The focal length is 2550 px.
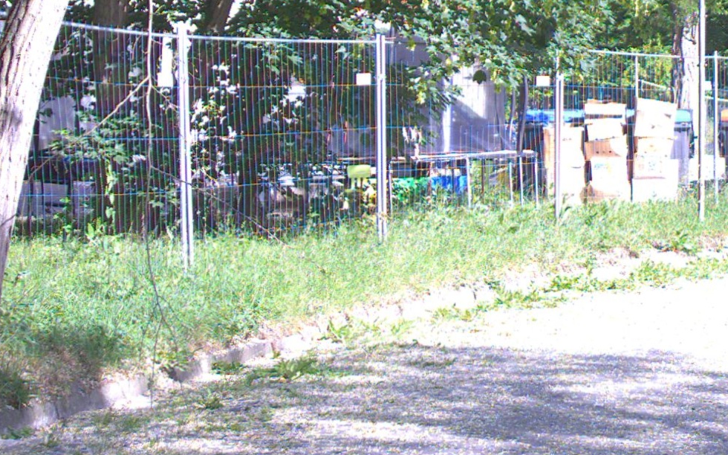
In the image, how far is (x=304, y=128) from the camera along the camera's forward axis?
2291cm

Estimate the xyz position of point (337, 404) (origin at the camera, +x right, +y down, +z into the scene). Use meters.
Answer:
(-0.13, 0.88, 12.72)

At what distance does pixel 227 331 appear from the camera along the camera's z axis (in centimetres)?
1526

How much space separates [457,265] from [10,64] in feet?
21.9

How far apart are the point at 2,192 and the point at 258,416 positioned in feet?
5.65

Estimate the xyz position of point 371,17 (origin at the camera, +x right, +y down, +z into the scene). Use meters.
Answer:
(0.06, -1.74, 21.17)

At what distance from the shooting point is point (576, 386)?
43.4ft

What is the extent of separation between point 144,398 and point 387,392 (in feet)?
4.47

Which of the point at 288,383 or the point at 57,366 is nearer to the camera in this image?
the point at 57,366

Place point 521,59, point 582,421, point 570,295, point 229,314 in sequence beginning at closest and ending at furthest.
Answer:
1. point 582,421
2. point 229,314
3. point 570,295
4. point 521,59

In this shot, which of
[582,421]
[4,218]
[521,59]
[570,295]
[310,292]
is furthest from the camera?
[521,59]

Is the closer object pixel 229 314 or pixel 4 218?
pixel 4 218

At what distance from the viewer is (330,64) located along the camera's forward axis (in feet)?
71.5

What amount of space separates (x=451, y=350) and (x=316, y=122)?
8.00 meters

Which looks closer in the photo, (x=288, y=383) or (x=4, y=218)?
(x=4, y=218)

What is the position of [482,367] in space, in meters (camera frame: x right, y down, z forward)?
(0.66, 0.78, 14.26)

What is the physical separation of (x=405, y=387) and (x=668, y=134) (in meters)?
25.0

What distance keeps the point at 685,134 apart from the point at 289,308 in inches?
865

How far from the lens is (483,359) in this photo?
14.6 metres

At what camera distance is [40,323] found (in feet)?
43.4

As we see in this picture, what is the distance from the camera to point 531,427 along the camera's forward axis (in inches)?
460

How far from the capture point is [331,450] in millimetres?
11064

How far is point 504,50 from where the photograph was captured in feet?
69.2
